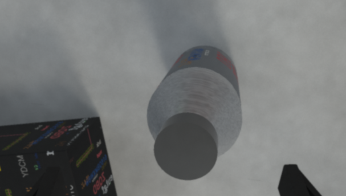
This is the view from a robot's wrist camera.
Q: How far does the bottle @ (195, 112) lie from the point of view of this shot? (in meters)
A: roughly 0.170 meters
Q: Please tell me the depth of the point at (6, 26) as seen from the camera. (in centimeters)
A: roughly 30.3 centimeters
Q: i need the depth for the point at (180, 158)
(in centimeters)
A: roughly 16.0 centimeters
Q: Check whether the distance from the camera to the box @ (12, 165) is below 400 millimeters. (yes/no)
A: yes
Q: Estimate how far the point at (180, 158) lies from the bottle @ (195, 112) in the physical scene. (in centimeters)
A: roughly 2.4 centimeters
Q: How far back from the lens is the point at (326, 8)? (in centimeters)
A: roughly 25.9 centimeters
